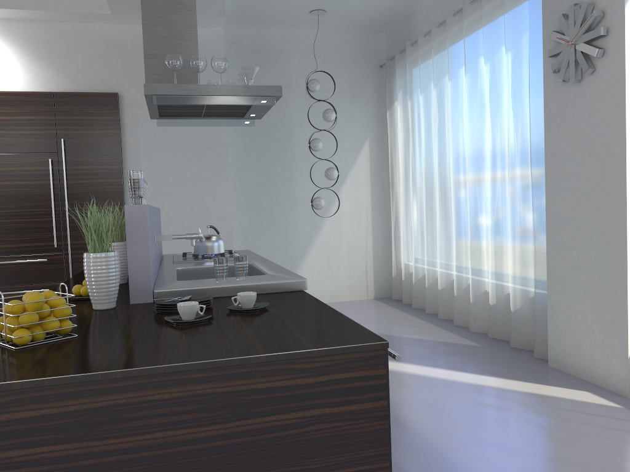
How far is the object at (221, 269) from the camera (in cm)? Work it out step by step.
Endpoints: (220, 256), (222, 282)
Real span ≈ 12.6 cm
Span in the image = √((222 − 220)² + (282 − 256)²) = 26 px
Focal length ≈ 550 px
Distance from the camera = focal length × real span ÷ span in the image = 550 × 12.6 ÷ 26 = 266.5 cm
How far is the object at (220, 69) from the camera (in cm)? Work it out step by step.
Endpoints: (220, 57), (220, 84)
Real span ≈ 19.2 cm
Span in the image = 84 − 57 = 27 px
Distance from the camera = focal length × real span ÷ span in the image = 550 × 19.2 ÷ 27 = 391.1 cm
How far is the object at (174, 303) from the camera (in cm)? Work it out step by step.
Endpoints: (153, 304), (212, 302)
Real span ≈ 24.4 cm
Span in the image = √((212 − 153)² + (304 − 302)²) = 59 px
Distance from the camera = focal length × real span ÷ span in the image = 550 × 24.4 ÷ 59 = 227.5 cm
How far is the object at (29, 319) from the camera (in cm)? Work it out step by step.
Endpoints: (18, 319), (39, 319)
Real span ≈ 6.6 cm
Span in the image = 39 − 18 = 21 px
Distance from the camera = focal length × real span ÷ span in the image = 550 × 6.6 ÷ 21 = 172.9 cm
